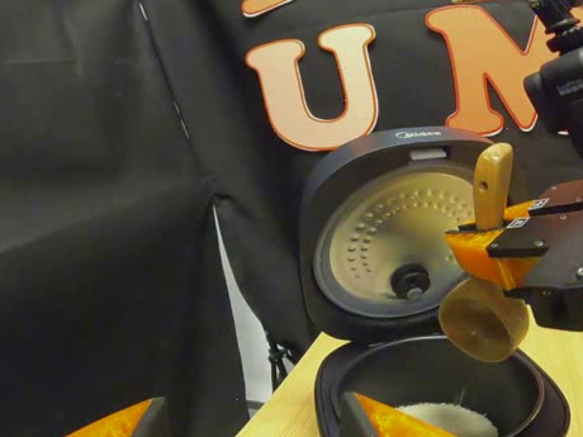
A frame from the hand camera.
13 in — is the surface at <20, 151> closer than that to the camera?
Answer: Nope
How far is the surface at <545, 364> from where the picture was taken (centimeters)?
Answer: ~51.9 cm
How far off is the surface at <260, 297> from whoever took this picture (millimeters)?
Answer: ~1195 mm
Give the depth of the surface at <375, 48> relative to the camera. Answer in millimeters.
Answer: ~781 mm
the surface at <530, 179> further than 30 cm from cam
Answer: Yep
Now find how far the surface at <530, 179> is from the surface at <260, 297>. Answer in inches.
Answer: ~32.8 in
